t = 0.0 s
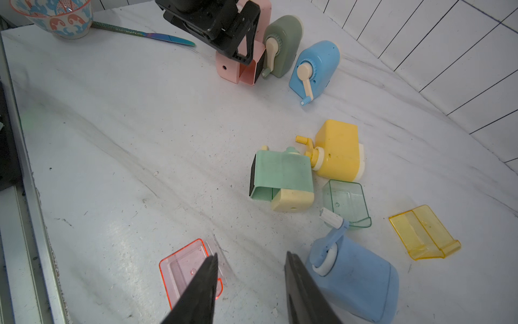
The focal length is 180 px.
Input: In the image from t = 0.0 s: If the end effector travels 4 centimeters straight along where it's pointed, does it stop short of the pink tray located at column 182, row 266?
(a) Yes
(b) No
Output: a
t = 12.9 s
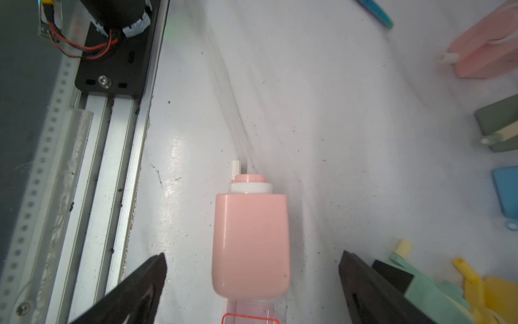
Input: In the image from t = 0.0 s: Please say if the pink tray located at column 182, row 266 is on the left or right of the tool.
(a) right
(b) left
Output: b
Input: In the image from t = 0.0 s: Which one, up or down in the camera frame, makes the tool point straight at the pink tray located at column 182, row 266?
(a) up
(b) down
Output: b
